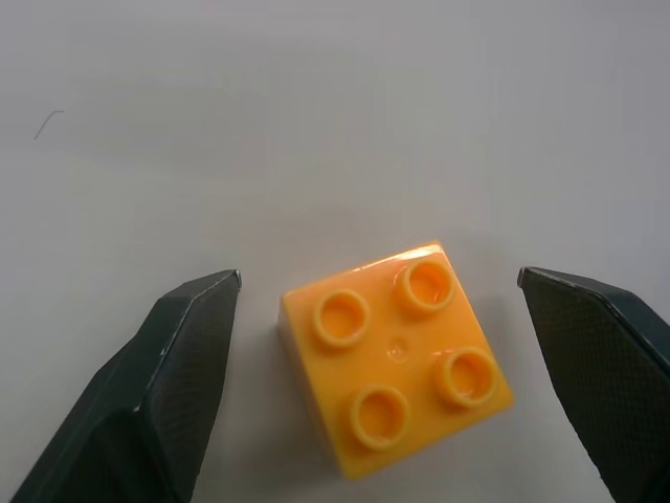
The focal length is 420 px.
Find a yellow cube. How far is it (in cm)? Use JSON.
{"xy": [384, 341], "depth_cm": 8.1}
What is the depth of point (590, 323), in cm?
7.4
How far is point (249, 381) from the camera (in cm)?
9.5
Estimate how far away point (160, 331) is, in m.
0.065
